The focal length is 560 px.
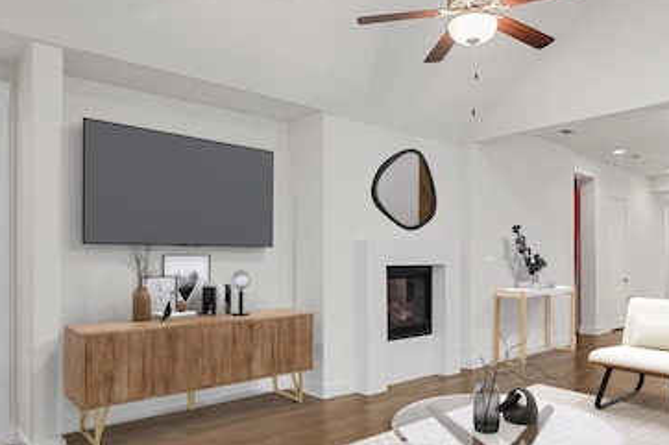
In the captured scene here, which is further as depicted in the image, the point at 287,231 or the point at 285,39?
the point at 287,231

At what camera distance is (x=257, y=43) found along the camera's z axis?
416 centimetres

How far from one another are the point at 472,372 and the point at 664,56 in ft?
11.4

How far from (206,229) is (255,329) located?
2.98 feet

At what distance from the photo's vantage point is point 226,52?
4138 millimetres

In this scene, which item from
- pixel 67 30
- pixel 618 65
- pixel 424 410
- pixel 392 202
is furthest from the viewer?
pixel 392 202

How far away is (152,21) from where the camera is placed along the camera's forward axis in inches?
147

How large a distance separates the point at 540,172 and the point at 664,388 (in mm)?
3157

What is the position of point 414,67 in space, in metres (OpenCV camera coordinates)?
(0.72, -1.34, 4.84)

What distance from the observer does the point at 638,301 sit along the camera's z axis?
4.31 meters

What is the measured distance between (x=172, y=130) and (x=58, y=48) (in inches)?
44.0

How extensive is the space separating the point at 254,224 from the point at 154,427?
177 centimetres

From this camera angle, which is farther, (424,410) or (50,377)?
(50,377)

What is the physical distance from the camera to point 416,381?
5.36 m

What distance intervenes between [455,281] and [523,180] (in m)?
1.83

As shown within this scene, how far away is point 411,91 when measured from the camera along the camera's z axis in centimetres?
507

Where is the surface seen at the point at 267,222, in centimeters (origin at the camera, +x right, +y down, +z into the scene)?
(-57, 1, 497)

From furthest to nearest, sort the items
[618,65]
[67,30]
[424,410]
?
[618,65] > [67,30] > [424,410]

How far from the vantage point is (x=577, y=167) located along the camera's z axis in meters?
8.11

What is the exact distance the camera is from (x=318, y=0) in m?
4.01

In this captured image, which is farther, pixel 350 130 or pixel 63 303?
pixel 350 130

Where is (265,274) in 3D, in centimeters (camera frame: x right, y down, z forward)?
(-60, 48, 513)

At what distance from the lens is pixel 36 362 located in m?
3.58
